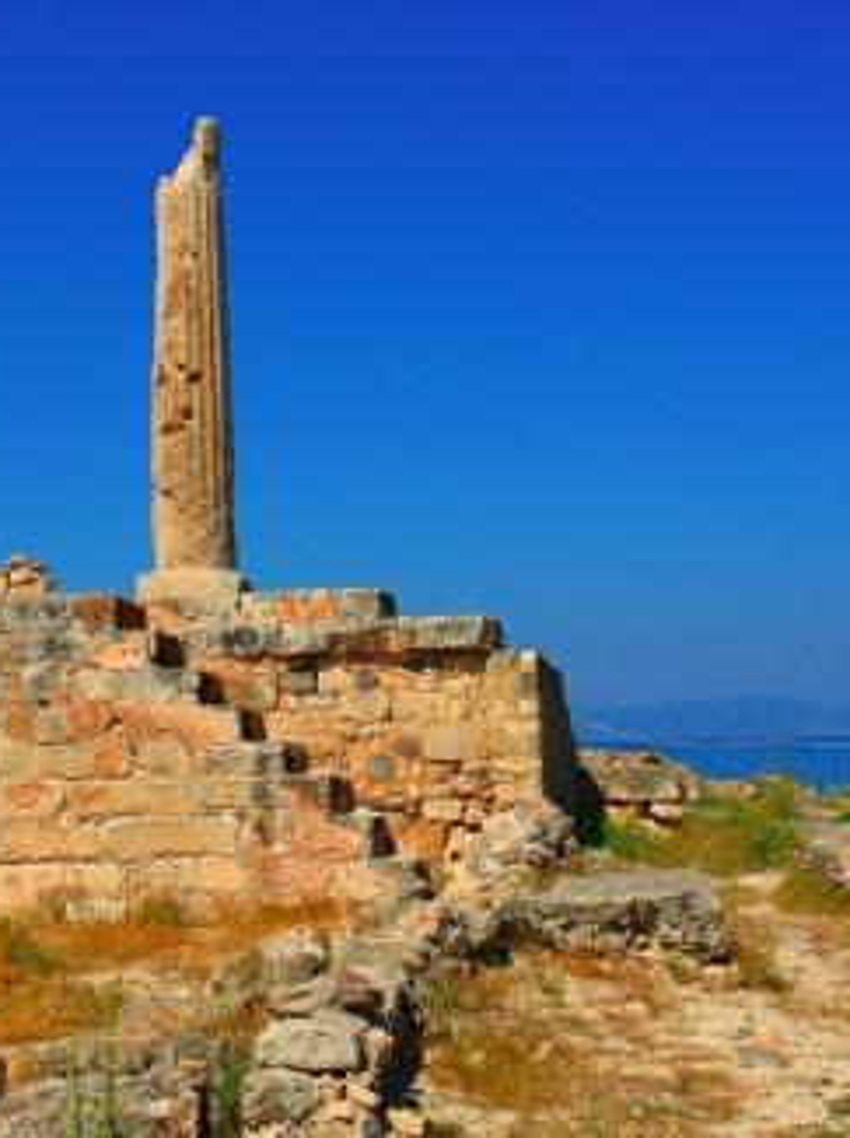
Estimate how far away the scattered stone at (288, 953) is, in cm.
759.4
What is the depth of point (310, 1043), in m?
5.910
